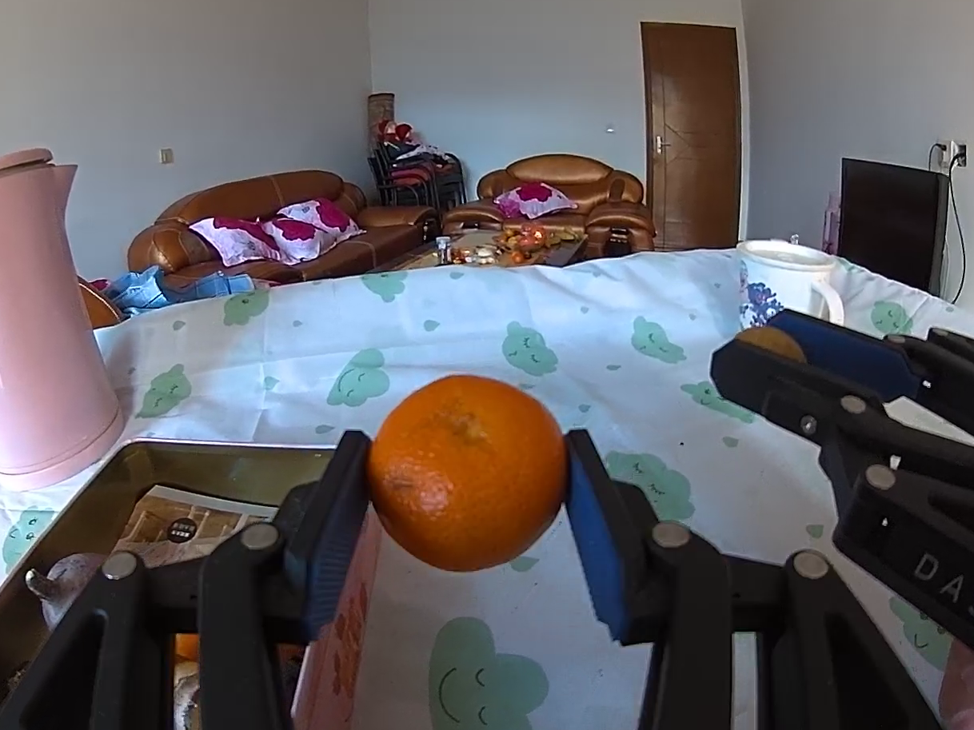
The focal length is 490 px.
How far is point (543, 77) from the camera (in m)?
3.925
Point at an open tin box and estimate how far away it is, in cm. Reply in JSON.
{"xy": [104, 540], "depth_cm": 18.7}
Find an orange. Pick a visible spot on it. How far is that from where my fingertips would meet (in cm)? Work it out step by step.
Where the fingertips would meet: pixel (464, 445), depth ≈ 13.1 cm
Orange: pixel (468, 473), depth ≈ 9.4 cm
Forward = object depth − fingertip depth = 9.4 − 13.1 = -3.7 cm
Right of the fingertips ≈ 0.1 cm
Down from the fingertips ≈ -0.4 cm
Total distance = √(forward² + right² + down²) = √((-3.7)² + 0.1² + (-0.4)²) = 3.7 cm
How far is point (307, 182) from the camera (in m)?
3.292
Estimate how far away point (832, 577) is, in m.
0.055
